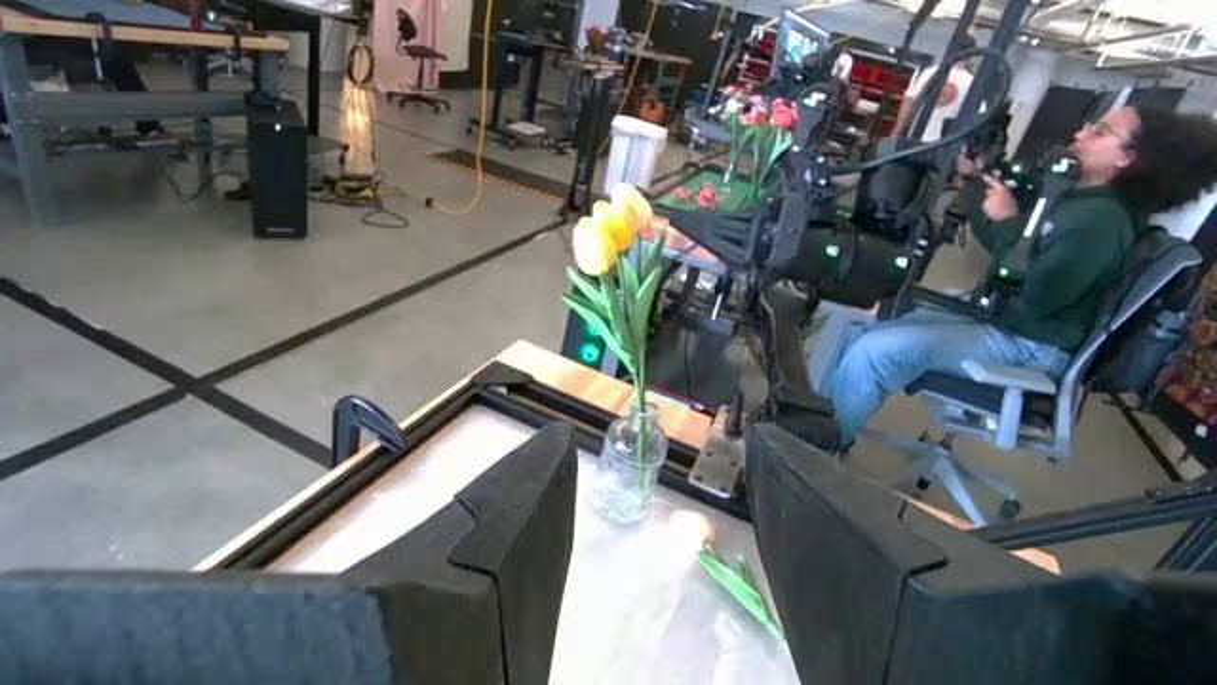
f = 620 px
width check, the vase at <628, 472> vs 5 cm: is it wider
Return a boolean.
true
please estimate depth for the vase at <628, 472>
0.629 m
